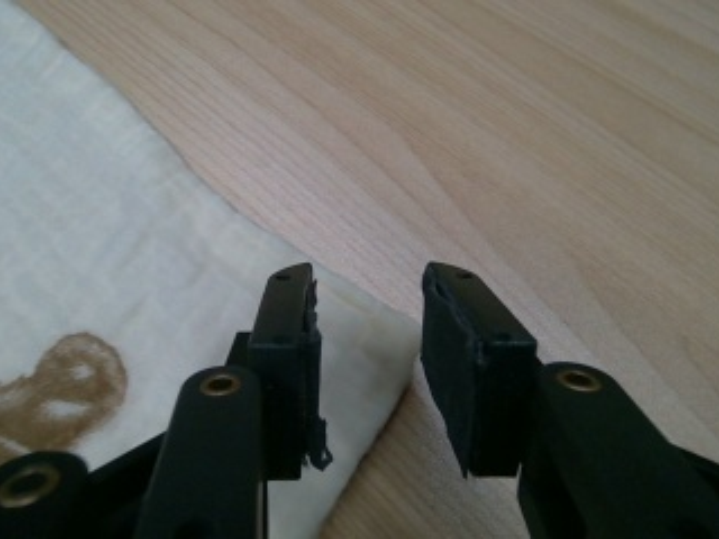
Need the closer of point <342, 299> and point <34, 59> to the camera.
Options: point <34, 59> | point <342, 299>
Answer:
point <342, 299>
Distance of point <502, 329> from the lens?
Options: 0.074 m | 0.034 m
Answer:
0.074 m
What distance is point <457, 189> from the camera at?
Options: 0.086 m | 0.147 m
Answer:
0.147 m
Is the camera closer to point <448, 501> than to point <549, 34>?
Options: No | Yes
Answer:
Yes
What's the depth of point <403, 380> in this frame?
Options: 0.062 m | 0.122 m | 0.032 m | 0.239 m
Answer:
0.122 m
What is the distance between point <342, 299> and point <549, 34>, measured point to point?
Options: 1.148 m | 0.125 m | 0.262 m | 0.548 m
Answer:
0.125 m
